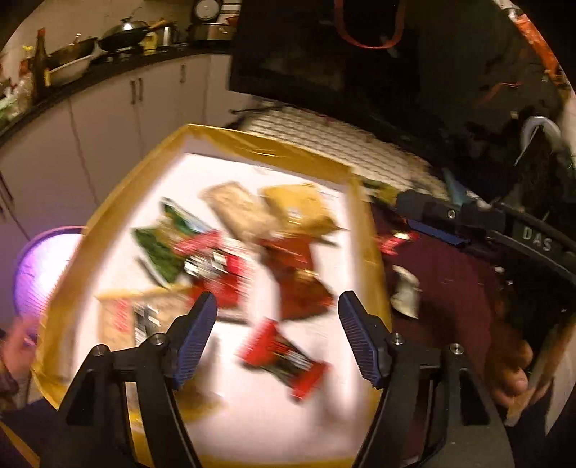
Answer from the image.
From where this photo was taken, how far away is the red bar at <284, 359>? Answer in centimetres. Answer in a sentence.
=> Measured from the camera, the red bar at <284, 359> is 13.9 centimeters away.
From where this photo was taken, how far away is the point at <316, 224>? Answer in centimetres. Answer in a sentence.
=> Measured from the camera, the point at <316, 224> is 21.8 centimeters away.
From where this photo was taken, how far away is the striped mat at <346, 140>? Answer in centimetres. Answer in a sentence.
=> Measured from the camera, the striped mat at <346, 140> is 34.6 centimeters away.
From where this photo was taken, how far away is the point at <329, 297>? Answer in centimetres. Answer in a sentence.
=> Measured from the camera, the point at <329, 297> is 17.5 centimeters away.
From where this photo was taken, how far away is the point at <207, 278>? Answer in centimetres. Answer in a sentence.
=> Measured from the camera, the point at <207, 278> is 15.9 centimeters away.
